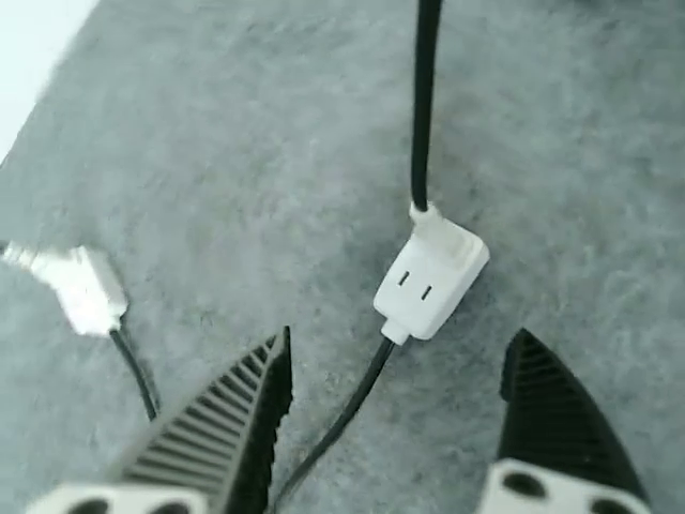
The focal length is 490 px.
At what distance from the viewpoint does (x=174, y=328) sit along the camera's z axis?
23.3cm

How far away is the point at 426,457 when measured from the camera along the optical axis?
0.193 m

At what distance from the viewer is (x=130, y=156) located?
0.819 feet

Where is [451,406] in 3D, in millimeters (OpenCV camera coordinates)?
(47, 60, 192)

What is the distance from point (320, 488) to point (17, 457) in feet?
0.569

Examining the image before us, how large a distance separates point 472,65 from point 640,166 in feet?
0.243

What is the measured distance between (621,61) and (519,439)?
162 millimetres

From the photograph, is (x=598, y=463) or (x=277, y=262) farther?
(x=277, y=262)

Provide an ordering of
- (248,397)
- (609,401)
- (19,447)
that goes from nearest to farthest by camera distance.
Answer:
1. (248,397)
2. (609,401)
3. (19,447)

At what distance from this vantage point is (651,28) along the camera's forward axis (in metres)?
0.181

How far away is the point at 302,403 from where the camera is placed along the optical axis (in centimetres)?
20.9

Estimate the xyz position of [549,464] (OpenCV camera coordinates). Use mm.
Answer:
(35, 34, 78)

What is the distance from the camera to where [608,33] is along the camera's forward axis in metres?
0.185

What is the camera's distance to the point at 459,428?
7.49 inches

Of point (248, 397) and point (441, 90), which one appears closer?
point (248, 397)

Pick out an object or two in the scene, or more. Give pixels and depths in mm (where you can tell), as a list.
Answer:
- black cord (424, 107)
- white outlet socket (430, 284): 178 mm

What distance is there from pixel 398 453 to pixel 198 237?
0.431 ft

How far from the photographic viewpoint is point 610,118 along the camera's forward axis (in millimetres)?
182
